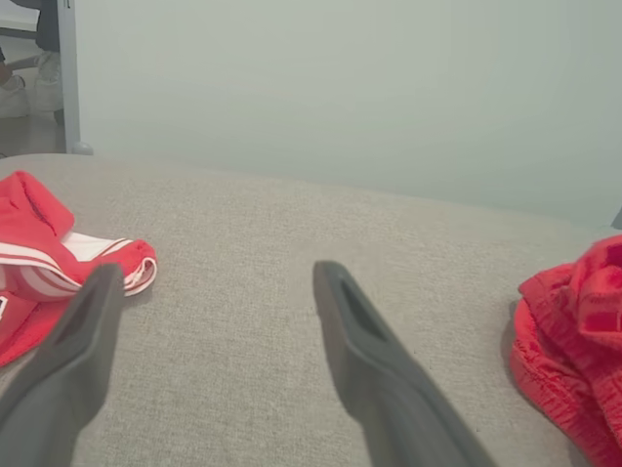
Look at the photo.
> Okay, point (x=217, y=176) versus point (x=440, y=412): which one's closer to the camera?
Point (x=440, y=412).
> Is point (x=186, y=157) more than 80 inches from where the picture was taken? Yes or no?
No.
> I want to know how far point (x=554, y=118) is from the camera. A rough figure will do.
33 inches.
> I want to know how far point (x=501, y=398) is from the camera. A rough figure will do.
12 inches.
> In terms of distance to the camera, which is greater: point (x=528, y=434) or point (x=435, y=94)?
Point (x=435, y=94).
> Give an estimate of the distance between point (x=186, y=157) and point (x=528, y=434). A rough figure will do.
28 inches.
